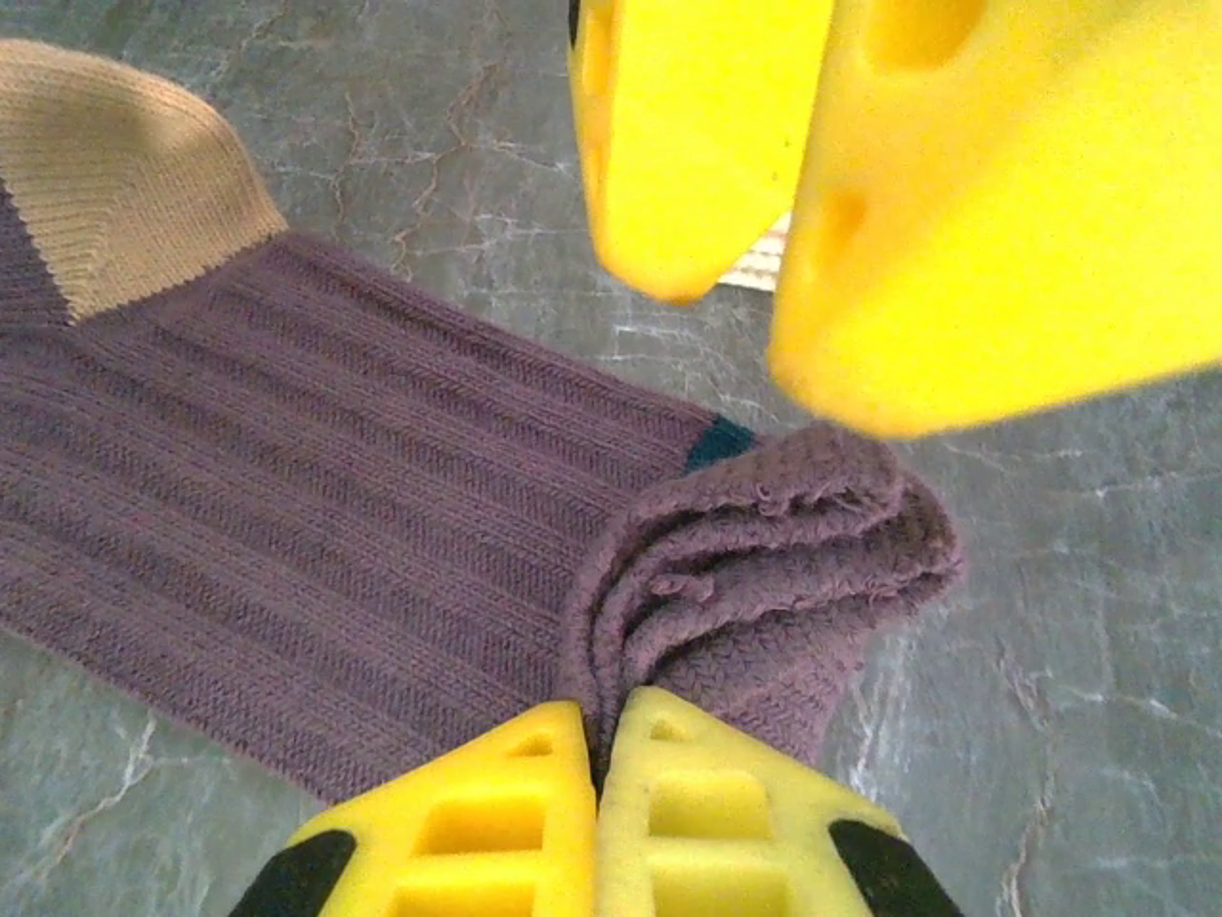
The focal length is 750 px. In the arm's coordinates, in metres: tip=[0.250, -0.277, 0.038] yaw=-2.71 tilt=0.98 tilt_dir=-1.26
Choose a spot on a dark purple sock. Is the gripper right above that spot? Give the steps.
Dark purple sock: pixel (342, 516)
Spot straight below the gripper: (588, 763)
Gap right in the picture ≈ -0.041 m
Gap up in the picture ≈ 0.037 m
Picture right, in the arm's axes = (cos(yaw), sin(yaw)) = (cos(-2.71), sin(-2.71)) = (-0.908, -0.418)
Picture up, in the arm's axes = (-sin(yaw), cos(yaw)) = (0.418, -0.908)
Move = gap right × picture right + gap up × picture up = -0.041 × (-0.908, -0.418) + 0.037 × (0.418, -0.908) = (0.053, -0.016) m
New position = tip + move = (0.250, -0.277) + (0.053, -0.016) = (0.303, -0.293) m
Length of the move = √(0.053² + (-0.016)²) = 0.055 m
Lined up (within 0.02 m)? 0.055 ≥ 0.02, so no
